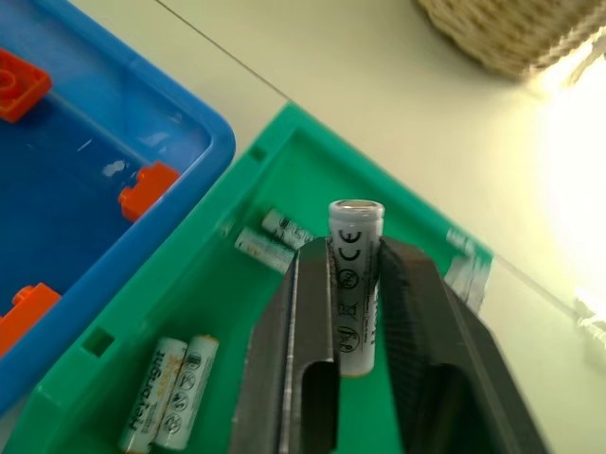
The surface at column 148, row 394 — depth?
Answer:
About 15.7 centimeters from the camera.
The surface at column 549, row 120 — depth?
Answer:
About 36.6 centimeters from the camera.
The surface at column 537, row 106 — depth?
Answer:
About 36.8 centimeters from the camera.
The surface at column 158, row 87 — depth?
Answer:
About 16.8 centimeters from the camera.
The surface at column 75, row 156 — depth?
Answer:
About 19.1 centimeters from the camera.
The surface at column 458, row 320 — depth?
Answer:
About 6.5 centimeters from the camera.
